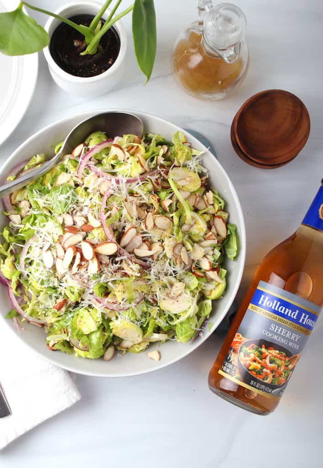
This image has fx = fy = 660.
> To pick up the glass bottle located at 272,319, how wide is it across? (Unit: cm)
Around 6.8 cm.
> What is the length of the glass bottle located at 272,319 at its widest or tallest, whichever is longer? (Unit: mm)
Around 220 mm.
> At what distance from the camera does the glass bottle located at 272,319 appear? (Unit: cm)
Around 60.5 cm.
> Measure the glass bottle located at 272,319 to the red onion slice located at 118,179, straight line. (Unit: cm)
Around 18.9 cm.
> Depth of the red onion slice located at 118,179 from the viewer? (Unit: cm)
Around 60.2 cm.
